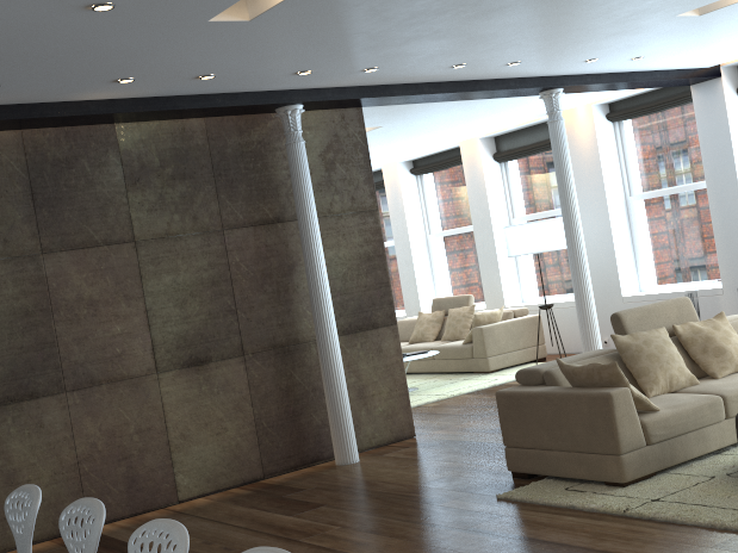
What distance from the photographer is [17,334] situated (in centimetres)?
728

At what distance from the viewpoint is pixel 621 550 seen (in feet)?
16.8

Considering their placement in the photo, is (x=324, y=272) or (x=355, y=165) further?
(x=355, y=165)

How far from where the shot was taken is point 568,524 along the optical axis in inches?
225

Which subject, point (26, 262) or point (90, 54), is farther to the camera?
point (26, 262)

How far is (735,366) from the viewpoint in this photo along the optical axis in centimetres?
743

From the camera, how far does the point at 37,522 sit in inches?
285

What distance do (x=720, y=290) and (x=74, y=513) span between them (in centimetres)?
921

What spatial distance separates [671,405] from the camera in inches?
261

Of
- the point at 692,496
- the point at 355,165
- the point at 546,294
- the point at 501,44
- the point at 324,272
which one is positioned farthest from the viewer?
the point at 546,294

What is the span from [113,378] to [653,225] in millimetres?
7435

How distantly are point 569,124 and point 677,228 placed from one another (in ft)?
6.06

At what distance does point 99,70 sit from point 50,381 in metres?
2.30

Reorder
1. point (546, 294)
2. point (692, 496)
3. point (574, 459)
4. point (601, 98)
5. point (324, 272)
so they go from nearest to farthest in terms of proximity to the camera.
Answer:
point (692, 496) < point (574, 459) < point (324, 272) < point (601, 98) < point (546, 294)

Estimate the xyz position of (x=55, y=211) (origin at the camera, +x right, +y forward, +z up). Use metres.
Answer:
(-2.26, 7.52, 0.47)

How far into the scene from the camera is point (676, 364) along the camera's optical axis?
7.18 metres

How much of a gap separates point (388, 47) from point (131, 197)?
222 cm

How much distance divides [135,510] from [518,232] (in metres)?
6.23

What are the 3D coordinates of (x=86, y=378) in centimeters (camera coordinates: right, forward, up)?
(-205, 754, -74)

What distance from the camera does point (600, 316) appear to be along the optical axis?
13.2 m

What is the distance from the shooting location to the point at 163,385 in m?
7.89

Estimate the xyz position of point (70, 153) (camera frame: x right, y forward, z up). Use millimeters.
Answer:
(-2175, 7625, 901)

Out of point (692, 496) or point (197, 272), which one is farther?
point (197, 272)
